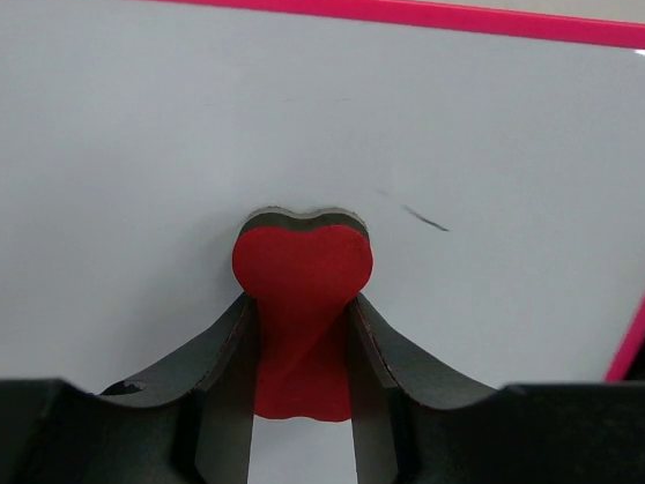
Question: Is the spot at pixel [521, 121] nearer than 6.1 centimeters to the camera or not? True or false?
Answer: false

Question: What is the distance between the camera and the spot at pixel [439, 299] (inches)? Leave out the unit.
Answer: 6.2

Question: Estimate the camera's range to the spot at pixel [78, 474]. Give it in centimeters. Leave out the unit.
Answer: 3.6

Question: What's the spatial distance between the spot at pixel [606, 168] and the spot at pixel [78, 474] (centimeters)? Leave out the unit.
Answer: 15.8

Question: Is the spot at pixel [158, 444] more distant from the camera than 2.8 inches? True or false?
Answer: false

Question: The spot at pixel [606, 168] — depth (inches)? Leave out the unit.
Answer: 5.6

